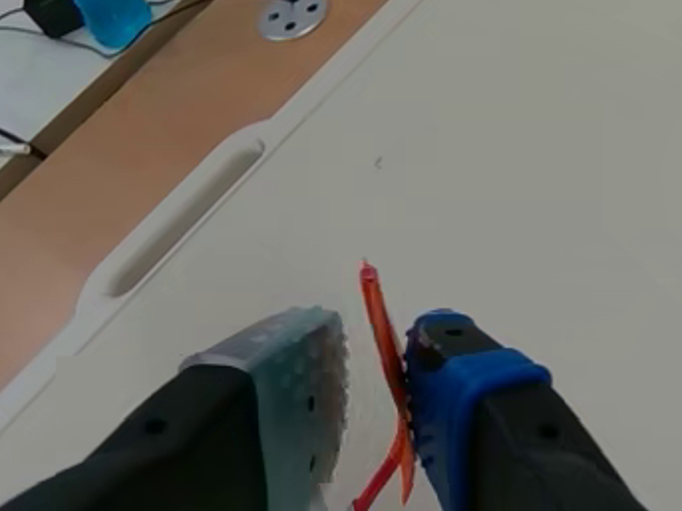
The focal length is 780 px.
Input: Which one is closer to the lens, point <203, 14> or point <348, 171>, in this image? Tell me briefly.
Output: Point <348, 171> is closer.
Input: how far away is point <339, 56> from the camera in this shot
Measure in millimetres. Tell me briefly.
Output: 421 millimetres from the camera.
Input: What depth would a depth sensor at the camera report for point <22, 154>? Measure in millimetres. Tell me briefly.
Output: It's about 853 millimetres away.
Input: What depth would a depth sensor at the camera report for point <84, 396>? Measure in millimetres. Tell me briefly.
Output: About 352 millimetres from the camera.
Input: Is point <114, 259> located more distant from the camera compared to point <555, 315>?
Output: Yes
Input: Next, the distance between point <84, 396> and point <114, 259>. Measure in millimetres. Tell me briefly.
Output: Roughly 86 millimetres in a straight line.
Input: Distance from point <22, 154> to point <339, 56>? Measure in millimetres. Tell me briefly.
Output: About 539 millimetres apart.
